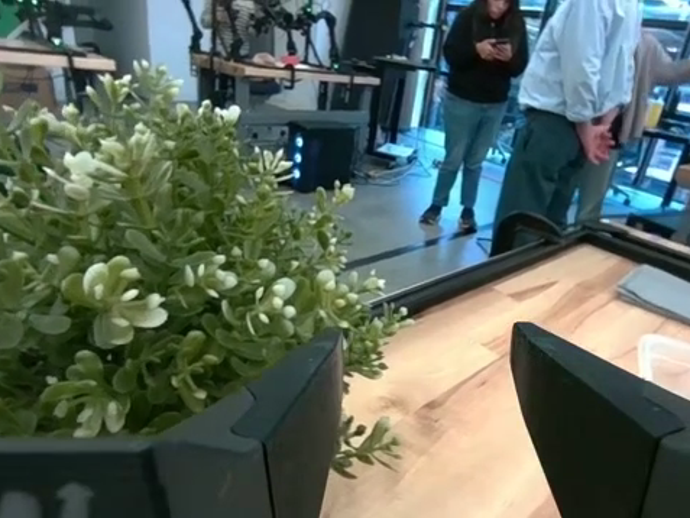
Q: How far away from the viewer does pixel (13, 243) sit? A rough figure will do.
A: ~15 centimetres
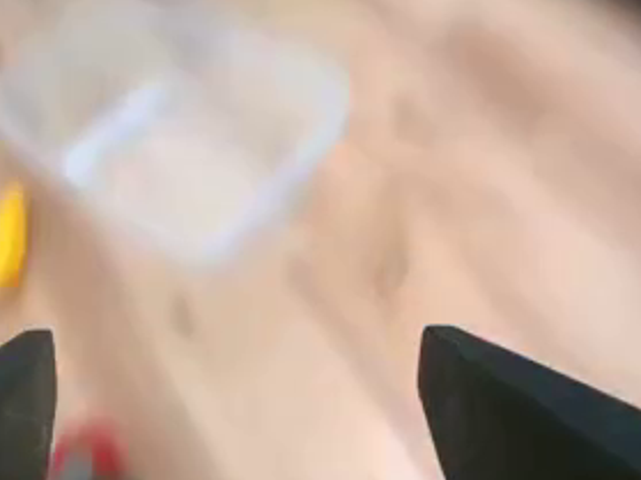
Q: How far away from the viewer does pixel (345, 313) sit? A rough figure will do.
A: ~34 centimetres
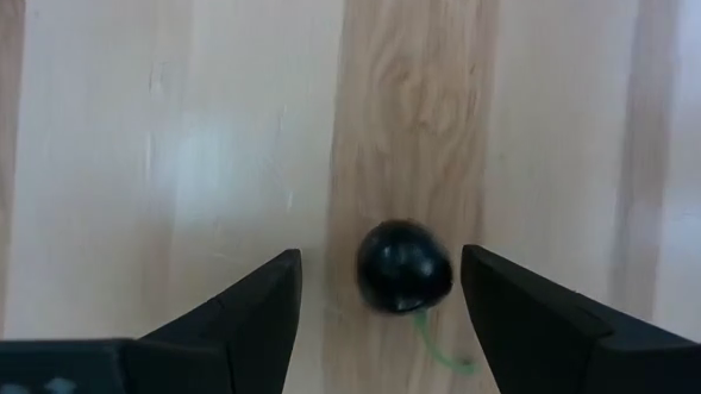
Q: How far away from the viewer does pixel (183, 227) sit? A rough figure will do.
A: ~11 centimetres
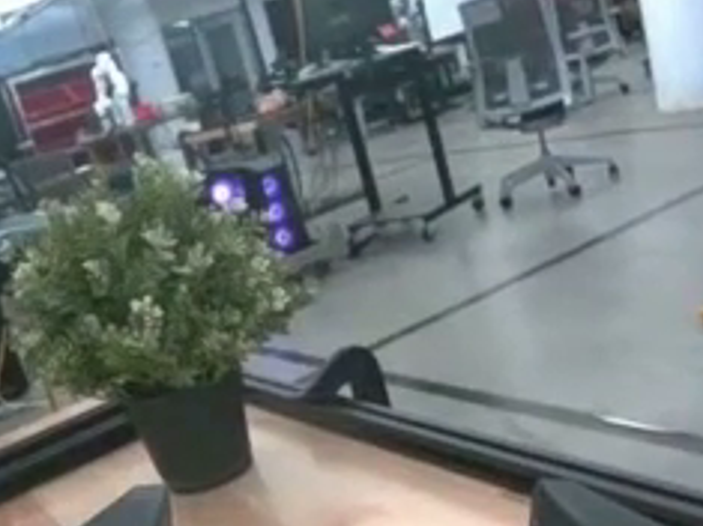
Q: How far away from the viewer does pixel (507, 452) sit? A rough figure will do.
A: ~56 centimetres
